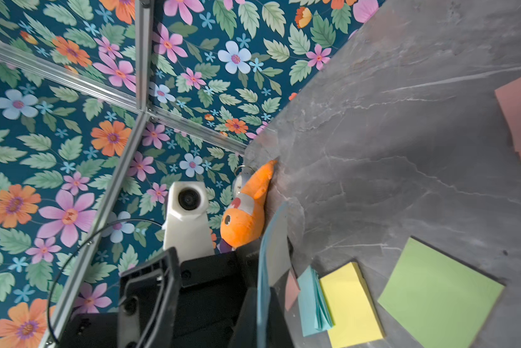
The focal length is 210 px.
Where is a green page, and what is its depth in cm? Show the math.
Position in the image: (439, 297)
Edges: (416, 339), (457, 261)
Size in the image = √((457 − 416)² + (339 − 261)²) = 88 px
Actual size ≈ 7.8 cm
Depth = focal length × actual size ÷ size in the image = 210 × 7.8 ÷ 88 = 18.6 cm
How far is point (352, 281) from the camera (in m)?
0.263
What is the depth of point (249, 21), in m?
0.456
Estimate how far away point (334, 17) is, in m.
0.421
